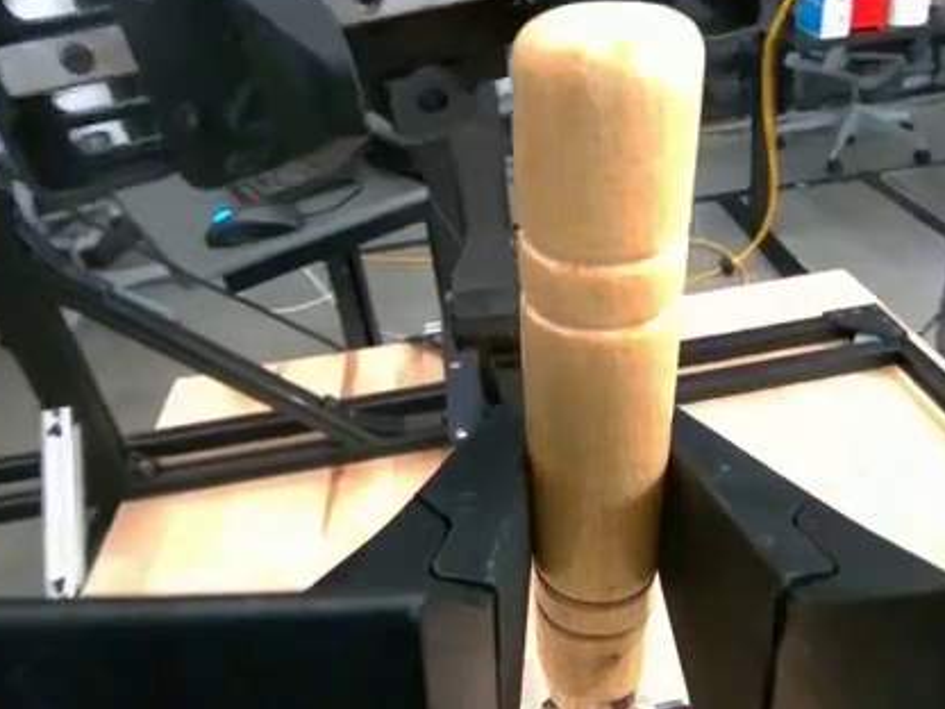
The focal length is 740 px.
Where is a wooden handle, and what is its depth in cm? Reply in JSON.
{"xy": [607, 69], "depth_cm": 5.8}
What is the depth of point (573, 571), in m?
0.088
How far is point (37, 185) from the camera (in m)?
0.156
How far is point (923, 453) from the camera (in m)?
0.597
